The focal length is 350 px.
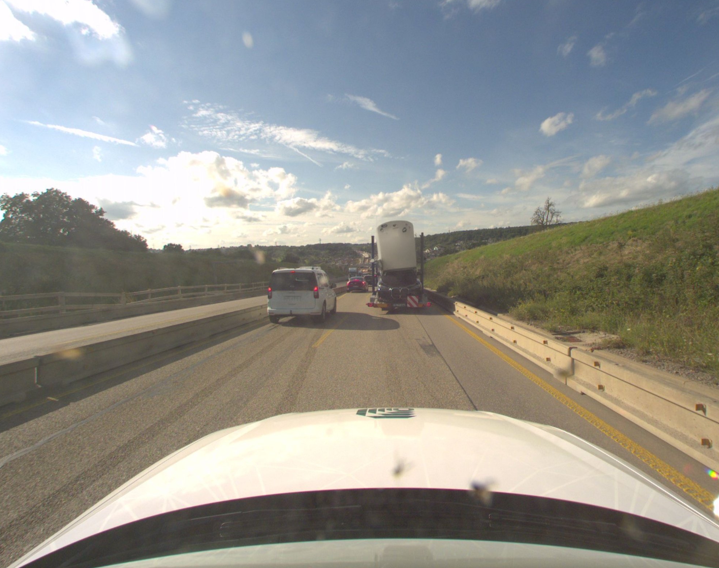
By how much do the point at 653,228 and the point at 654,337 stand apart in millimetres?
17294

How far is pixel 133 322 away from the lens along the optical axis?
1357 cm

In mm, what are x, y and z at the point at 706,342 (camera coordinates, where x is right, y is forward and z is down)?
(5555, 5319, 919)

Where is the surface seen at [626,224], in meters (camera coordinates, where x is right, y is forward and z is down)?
(17.95, 22.49, -3.94)

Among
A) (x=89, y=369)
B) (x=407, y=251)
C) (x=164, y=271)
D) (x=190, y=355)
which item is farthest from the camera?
(x=164, y=271)

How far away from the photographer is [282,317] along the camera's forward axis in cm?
1161

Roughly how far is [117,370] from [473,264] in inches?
1745

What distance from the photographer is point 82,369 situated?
5.71 m

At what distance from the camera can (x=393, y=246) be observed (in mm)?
14290

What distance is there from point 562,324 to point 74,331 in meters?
14.1

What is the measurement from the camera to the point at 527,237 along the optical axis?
41012 mm

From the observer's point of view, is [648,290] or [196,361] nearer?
[196,361]

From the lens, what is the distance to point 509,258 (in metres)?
35.3

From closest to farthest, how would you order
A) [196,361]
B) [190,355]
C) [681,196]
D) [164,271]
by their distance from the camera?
[196,361], [190,355], [681,196], [164,271]

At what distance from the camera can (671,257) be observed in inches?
448

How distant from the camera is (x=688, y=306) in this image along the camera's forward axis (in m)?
6.94

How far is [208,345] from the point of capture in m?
8.16

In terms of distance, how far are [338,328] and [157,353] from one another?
180 inches

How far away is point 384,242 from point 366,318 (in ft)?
10.8

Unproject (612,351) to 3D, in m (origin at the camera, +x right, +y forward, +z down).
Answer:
(4.51, 6.02, 1.18)

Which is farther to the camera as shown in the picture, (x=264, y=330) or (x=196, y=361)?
(x=264, y=330)

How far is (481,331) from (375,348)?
3.23 meters

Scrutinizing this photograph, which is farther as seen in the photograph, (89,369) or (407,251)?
(407,251)
